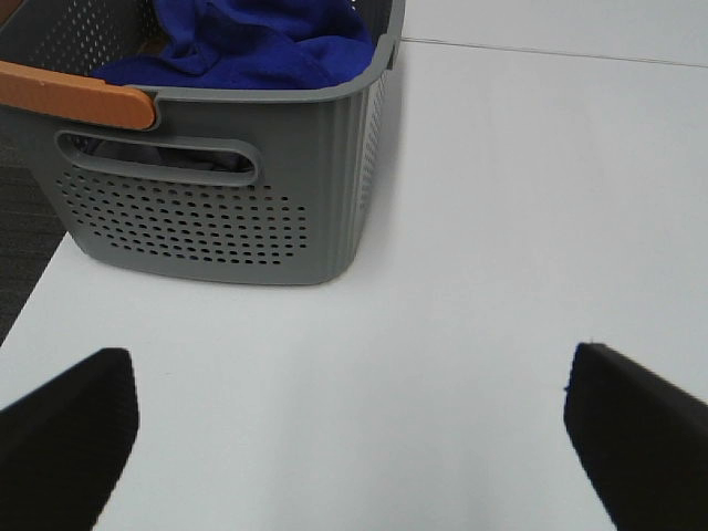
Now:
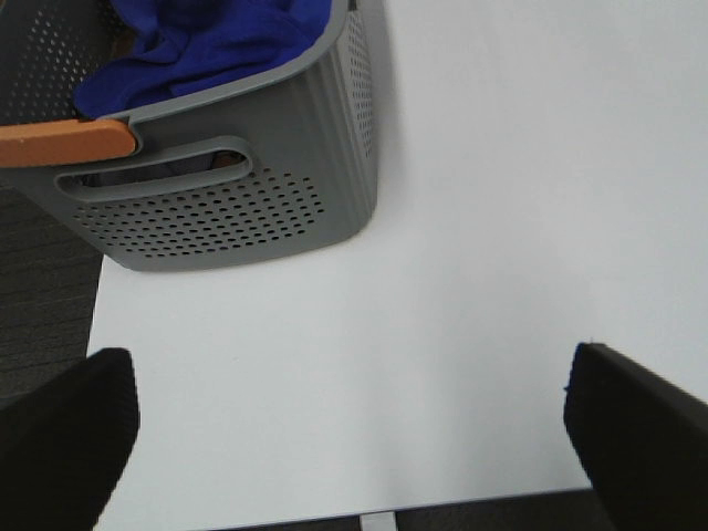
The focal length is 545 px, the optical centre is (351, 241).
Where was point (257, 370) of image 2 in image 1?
[190, 389]
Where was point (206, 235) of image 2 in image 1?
[182, 238]
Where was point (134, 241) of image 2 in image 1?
[106, 225]
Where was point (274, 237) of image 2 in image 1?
[249, 260]
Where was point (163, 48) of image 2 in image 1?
[191, 59]
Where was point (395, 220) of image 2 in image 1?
[368, 279]
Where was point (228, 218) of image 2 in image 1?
[211, 226]
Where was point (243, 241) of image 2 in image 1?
[216, 256]
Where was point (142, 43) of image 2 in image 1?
[171, 50]
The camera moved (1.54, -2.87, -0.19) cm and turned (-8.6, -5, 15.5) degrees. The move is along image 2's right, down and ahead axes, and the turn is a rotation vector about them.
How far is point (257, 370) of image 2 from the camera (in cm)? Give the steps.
Same point in image 1: (190, 389)
Lens distortion: small
Corrected for the turn = (190, 389) rotated by (8.6, 5, -15.5) degrees = (277, 332)
Disparity in y = 332 - 370 = -38 px
Pixels from centre = 332 - 241 = 91 px
Depth = (focal length × move down - pixels from centre × move ahead) / disparity = (545 × (-2.87) - 91 × (-0.19)) / (-38) = (-1564.15 - (-17.29)) / (-38) = -1546.86 / (-38) = 40.7 cm
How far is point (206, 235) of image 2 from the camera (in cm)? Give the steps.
Same point in image 1: (182, 238)
Lens distortion: small
Corrected for the turn = (182, 238) rotated by (8.6, 5, -15.5) degrees = (226, 196)
Disparity in y = 196 - 235 = -39 px
Pixels from centre = 196 - 241 = -45 px
Depth = (focal length × move down - pixels from centre × move ahead) / disparity = (545 × (-2.87) - (-45) × (-0.19)) / (-39) = (-1564.15 - 8.55) / (-39) = -1572.7 / (-39) = 40.3 cm
